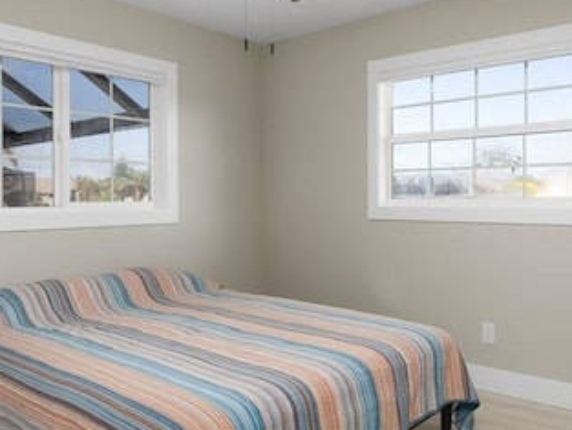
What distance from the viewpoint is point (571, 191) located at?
10.0ft

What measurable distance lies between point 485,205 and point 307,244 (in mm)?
1430

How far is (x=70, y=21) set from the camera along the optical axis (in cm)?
340

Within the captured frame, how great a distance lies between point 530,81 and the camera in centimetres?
317

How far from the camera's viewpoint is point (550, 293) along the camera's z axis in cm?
305

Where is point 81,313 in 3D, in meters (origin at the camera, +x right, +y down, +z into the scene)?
(-1.08, 0.52, 3.06)

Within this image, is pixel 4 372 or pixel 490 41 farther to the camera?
pixel 490 41

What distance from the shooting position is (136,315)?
9.87 feet

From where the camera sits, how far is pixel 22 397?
2.19 meters

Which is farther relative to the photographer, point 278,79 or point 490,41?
point 278,79

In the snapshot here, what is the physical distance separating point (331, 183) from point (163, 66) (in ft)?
4.72

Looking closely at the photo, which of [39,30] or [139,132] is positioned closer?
[39,30]

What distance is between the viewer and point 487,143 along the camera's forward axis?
339 centimetres

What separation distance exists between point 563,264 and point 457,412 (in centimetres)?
104

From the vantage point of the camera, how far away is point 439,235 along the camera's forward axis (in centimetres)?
351

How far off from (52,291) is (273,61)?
2467 millimetres

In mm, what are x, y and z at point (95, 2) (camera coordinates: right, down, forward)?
(-1166, -1319, 3507)

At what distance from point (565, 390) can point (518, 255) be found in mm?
793

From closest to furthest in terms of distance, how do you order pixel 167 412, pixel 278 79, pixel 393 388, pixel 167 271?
1. pixel 167 412
2. pixel 393 388
3. pixel 167 271
4. pixel 278 79

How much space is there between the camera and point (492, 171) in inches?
133

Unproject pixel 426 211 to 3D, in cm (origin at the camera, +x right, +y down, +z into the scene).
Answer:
(93, -3, 355)

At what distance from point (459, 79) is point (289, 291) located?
2.06 m

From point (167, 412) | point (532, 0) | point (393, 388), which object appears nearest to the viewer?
point (167, 412)
